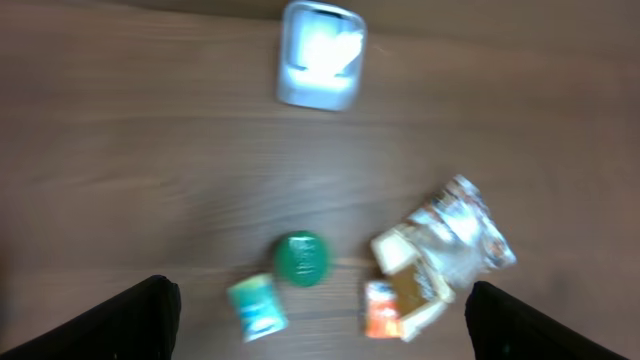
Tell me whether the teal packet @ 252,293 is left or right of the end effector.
left
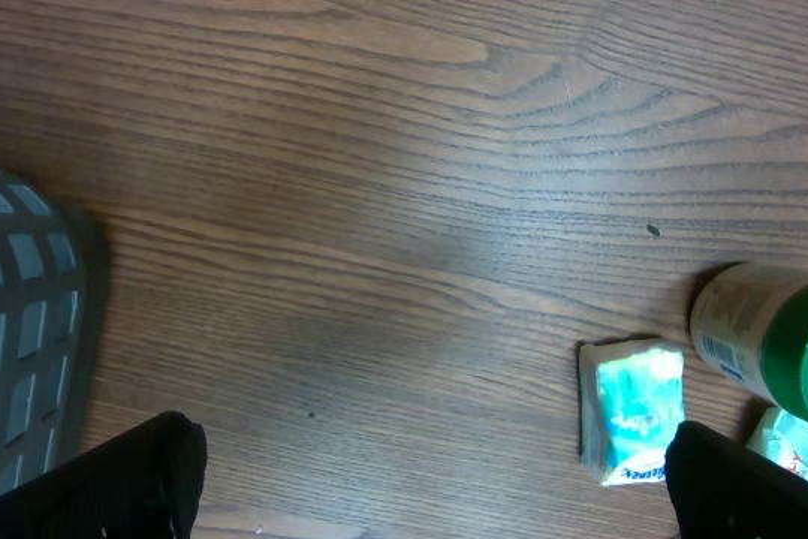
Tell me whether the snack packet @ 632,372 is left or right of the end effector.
right
